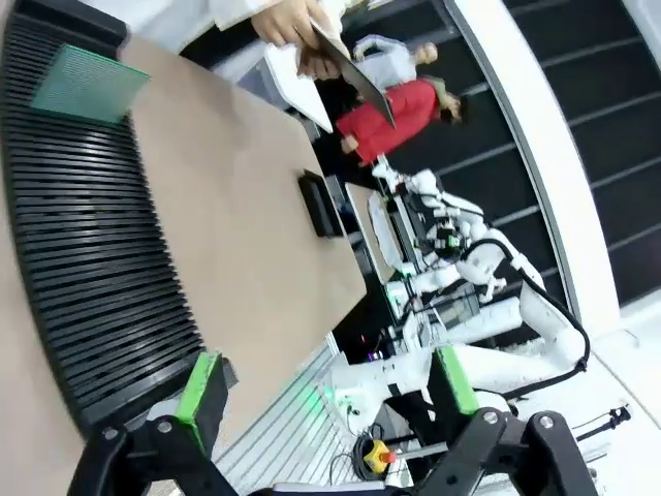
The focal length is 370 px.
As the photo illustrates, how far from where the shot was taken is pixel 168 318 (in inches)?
13.57

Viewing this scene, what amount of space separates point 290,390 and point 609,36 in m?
5.89

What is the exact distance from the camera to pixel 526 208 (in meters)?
4.53

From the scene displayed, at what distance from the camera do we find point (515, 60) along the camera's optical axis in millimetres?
4032

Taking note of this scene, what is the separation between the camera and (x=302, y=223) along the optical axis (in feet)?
2.81

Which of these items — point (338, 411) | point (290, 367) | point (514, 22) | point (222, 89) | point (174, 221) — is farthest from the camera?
point (514, 22)

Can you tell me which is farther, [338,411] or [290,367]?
[338,411]

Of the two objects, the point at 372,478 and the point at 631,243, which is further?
the point at 631,243

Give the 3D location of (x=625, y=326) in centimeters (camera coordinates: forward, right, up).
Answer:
(387.7, 399.5, -98.0)

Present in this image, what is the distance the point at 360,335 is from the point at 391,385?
1.17 m

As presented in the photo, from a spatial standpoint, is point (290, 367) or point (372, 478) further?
point (372, 478)

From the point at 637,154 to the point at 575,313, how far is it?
7.896 ft

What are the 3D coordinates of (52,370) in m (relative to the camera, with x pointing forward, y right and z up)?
(0.221, -0.213, -0.089)

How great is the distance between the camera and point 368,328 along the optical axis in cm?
211.7

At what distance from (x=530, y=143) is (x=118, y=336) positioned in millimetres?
4962

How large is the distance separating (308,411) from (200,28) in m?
0.87

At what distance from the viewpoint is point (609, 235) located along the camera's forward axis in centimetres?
409.4

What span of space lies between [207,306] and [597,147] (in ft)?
17.47

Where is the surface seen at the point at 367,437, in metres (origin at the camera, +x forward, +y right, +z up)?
(1.060, 0.115, -0.569)

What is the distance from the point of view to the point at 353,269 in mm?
1132

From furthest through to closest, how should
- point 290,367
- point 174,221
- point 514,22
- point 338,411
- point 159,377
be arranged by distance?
point 514,22 → point 338,411 → point 290,367 → point 174,221 → point 159,377

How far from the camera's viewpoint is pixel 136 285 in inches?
12.64

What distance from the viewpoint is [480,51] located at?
4.19 metres
